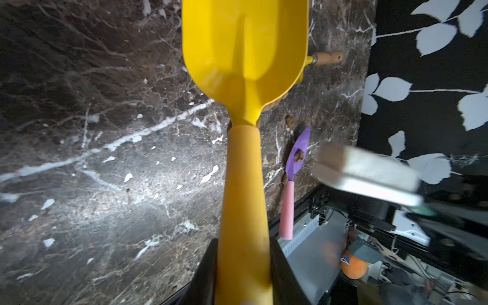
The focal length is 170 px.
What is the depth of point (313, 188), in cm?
46.0
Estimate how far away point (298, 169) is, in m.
0.377
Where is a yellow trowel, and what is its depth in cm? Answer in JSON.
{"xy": [245, 52], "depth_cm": 9.7}
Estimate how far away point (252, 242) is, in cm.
6.8
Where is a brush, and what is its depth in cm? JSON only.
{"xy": [367, 173], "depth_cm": 11.5}
